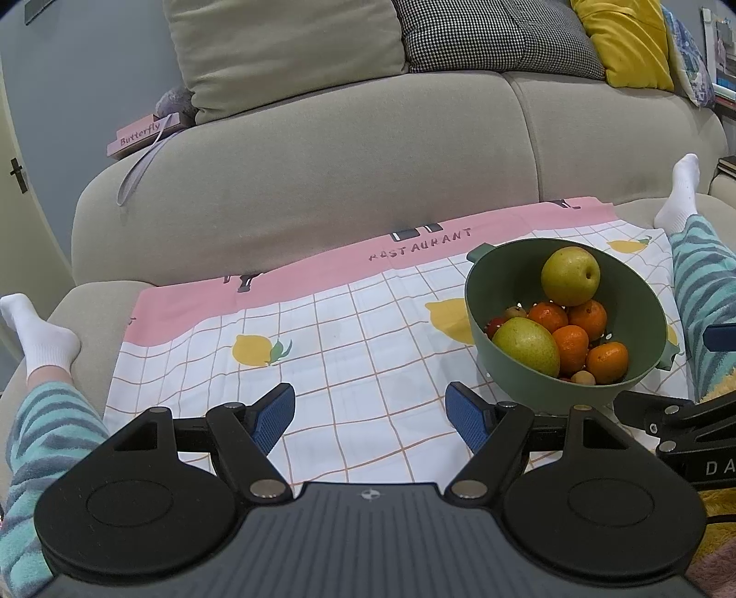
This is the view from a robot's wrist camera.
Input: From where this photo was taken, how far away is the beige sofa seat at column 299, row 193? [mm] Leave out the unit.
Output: 545
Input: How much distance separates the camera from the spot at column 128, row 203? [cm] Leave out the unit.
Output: 51.1
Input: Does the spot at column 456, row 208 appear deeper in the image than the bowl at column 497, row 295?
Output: Yes
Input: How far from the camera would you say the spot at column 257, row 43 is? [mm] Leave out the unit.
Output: 456
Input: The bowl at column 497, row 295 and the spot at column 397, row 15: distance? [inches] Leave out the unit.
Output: 24.6
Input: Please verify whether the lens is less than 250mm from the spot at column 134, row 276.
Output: No
